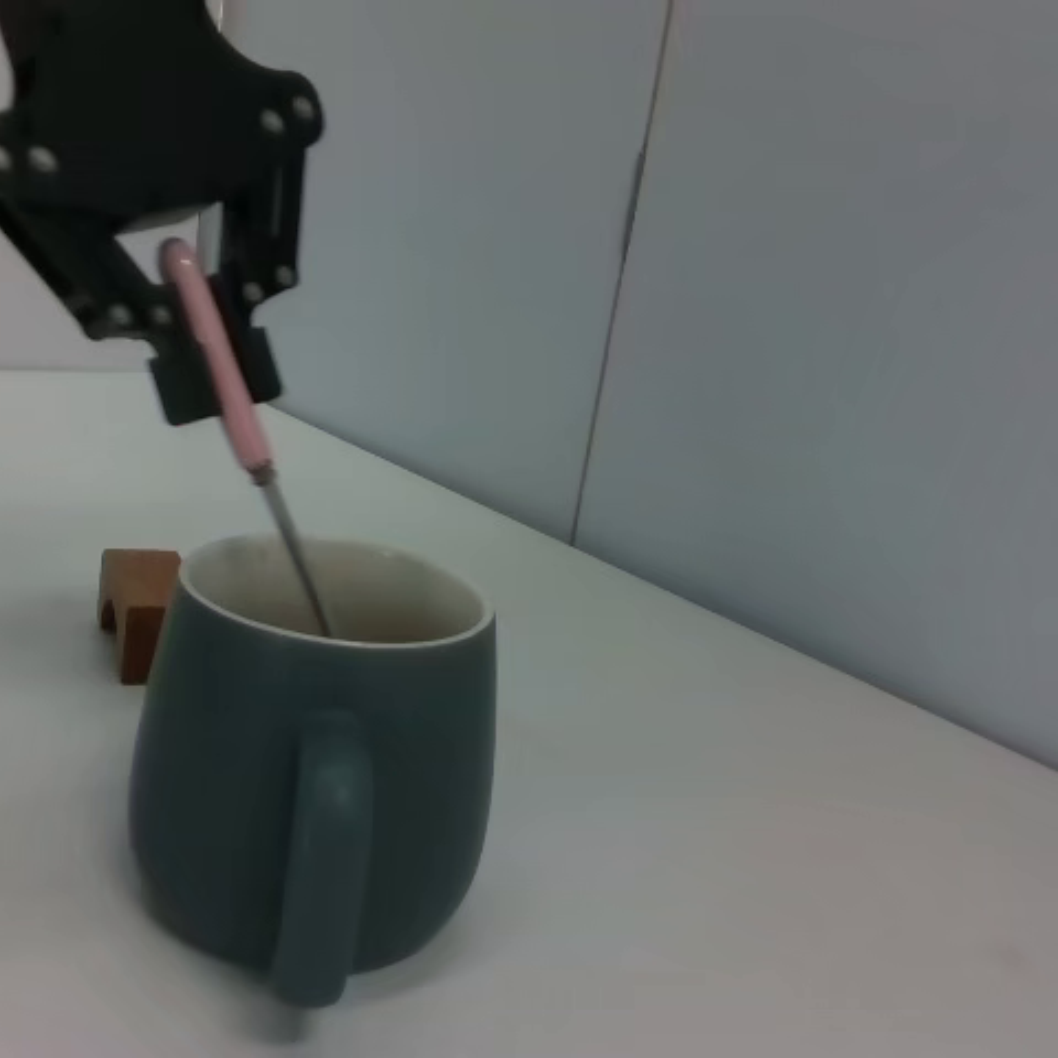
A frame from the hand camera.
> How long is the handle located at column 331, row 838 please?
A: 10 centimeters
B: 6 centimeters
B
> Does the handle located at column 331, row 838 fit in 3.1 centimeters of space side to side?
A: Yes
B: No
A
